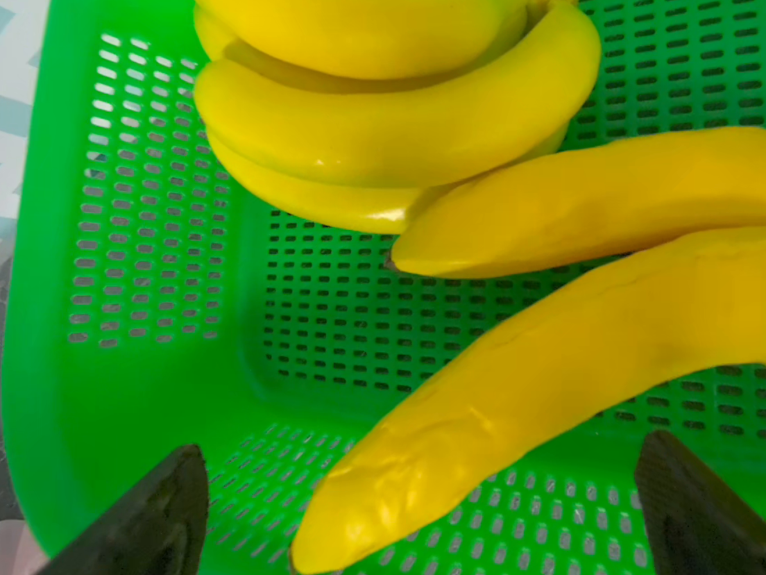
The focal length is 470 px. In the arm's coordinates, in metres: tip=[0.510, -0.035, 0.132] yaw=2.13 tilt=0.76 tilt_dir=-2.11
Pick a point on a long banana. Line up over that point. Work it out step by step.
Long banana: pixel (662, 319)
Where the gripper would land: (451, 459)
Offset right in the picture ≈ 0.048 m
Offset up in the picture ≈ 0.032 m
Picture right, in the arm's axes = (cos(yaw), sin(yaw)) = (cos(2.13), sin(2.13)) = (-0.531, 0.848)
Picture up, in the arm's axes = (-sin(yaw), cos(yaw)) = (-0.848, -0.531)
Move = offset right × picture right + offset up × picture up = 0.048 × (-0.531, 0.848) + 0.032 × (-0.848, -0.531) = (-0.053, 0.024) m
New position = tip + move = (0.510, -0.035) + (-0.053, 0.024) = (0.457, -0.011) m
Length of the move = √((-0.053)² + 0.024²) = 0.058 m
Lined up before the move (within 0.02 m)? 0.058 ≥ 0.02, so no
